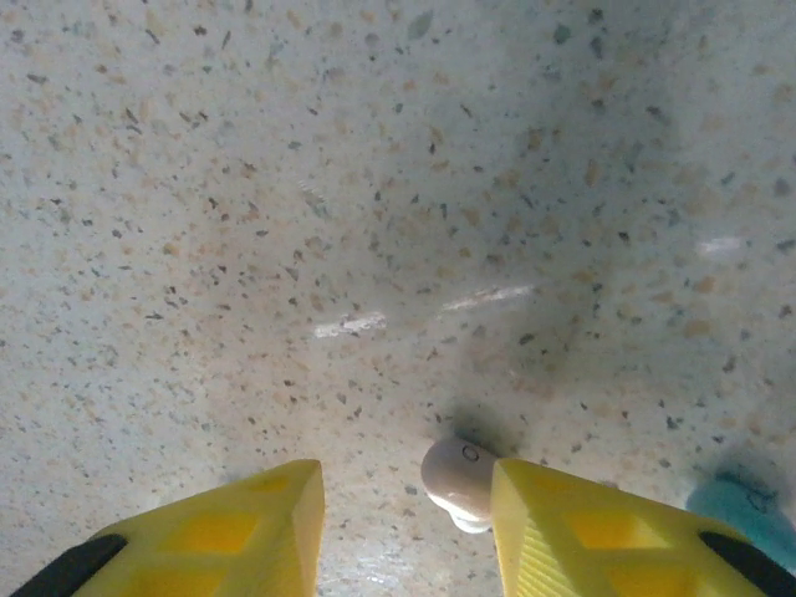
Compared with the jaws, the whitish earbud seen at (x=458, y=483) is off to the right.
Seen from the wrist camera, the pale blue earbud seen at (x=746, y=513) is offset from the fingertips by 6.7 cm right.
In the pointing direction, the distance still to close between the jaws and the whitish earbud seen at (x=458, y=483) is 1.0 cm.
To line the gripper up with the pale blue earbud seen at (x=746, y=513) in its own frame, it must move 0.7 cm down.
